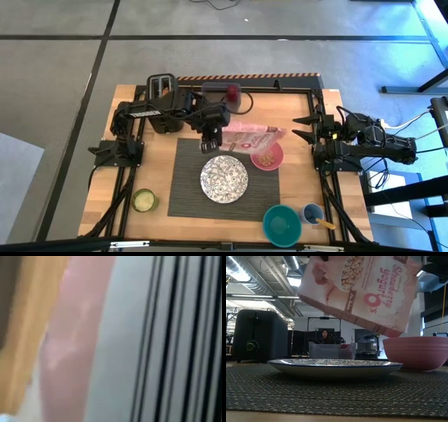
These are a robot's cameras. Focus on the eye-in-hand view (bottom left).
Input: Roughly how far is the spot at 24,309 from the spot at 7,282 in the actual scene?
Output: 4.7 centimeters.
Input: I want to know how far the spot at 20,295 is from the camera.
Output: 40.7 centimeters.
Input: How far does the spot at 20,325 sit from the spot at 11,287?
Output: 5.7 centimeters.
Input: What's the range from the camera to the spot at 7,282?
Output: 38.5 centimeters.
Input: depth of the spot at 20,325
Output: 40.9 centimeters.
